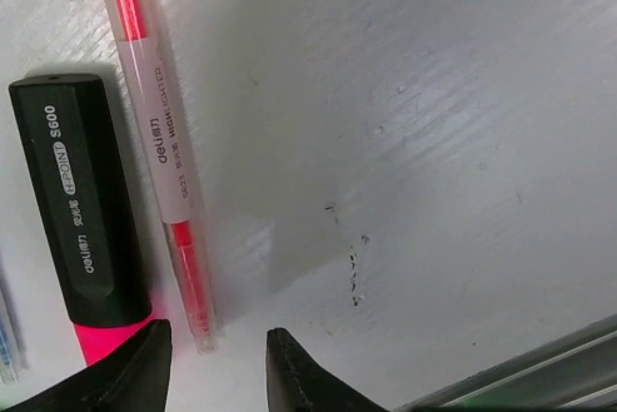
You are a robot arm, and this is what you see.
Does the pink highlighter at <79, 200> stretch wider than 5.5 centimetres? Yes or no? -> No.
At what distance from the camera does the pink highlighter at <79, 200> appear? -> 13.3 centimetres.
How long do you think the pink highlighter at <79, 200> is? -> 7.4 centimetres.
